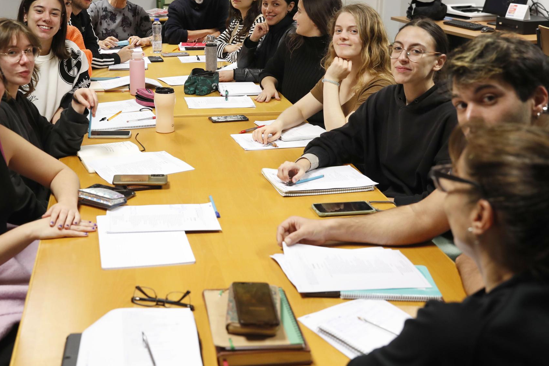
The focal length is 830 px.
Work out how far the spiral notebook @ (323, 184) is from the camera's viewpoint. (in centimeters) 241.8 centimeters from the camera.
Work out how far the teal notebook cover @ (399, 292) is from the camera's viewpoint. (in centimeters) 185.9 centimeters from the camera.
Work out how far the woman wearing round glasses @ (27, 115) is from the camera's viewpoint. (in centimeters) 277.2 centimeters from the camera.
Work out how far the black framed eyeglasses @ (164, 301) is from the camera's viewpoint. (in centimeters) 182.5 centimeters from the camera.
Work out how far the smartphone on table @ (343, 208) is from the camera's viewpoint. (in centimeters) 224.3 centimeters from the camera.
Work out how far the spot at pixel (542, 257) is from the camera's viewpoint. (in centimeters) 138.4 centimeters from the camera.
